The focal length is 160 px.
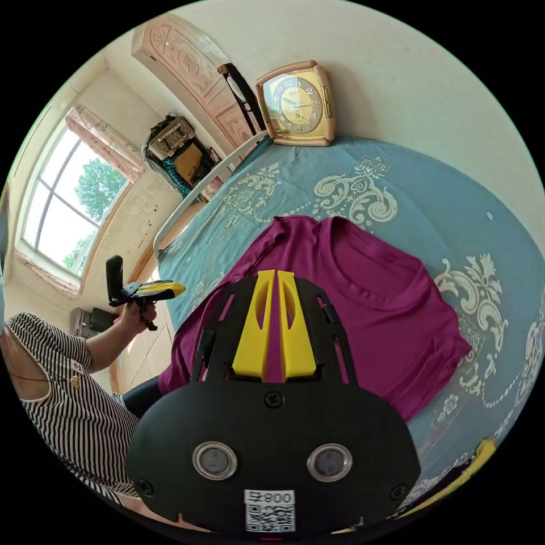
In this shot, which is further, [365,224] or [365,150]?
[365,150]

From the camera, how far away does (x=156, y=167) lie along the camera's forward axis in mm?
1463

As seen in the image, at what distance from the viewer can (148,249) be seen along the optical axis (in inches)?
98.09

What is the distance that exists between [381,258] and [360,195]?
203 mm

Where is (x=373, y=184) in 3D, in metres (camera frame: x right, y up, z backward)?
(0.279, 0.260, -0.355)

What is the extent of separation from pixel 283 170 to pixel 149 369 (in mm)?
2268

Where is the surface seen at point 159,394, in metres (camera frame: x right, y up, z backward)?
(-0.370, -0.374, -0.346)

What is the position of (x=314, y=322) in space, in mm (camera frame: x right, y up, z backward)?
(20, -24, -80)

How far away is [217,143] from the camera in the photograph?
1379 mm

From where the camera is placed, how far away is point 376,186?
1.147 ft

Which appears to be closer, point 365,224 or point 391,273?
point 391,273

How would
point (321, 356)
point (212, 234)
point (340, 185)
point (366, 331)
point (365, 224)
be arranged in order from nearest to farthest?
point (321, 356) < point (366, 331) < point (365, 224) < point (340, 185) < point (212, 234)

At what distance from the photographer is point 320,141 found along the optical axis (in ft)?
1.662

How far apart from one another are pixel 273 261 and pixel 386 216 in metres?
0.304

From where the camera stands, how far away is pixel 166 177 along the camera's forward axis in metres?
1.653

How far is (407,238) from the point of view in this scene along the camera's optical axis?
271mm

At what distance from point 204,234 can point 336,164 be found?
0.578 m

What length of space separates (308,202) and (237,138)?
1.500 metres

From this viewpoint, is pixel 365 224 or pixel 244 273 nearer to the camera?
pixel 365 224

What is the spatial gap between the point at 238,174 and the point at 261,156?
0.506 feet

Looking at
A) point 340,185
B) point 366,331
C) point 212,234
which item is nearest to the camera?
point 366,331

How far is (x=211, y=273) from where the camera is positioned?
1.642 ft

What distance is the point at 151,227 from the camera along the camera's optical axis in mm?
2359
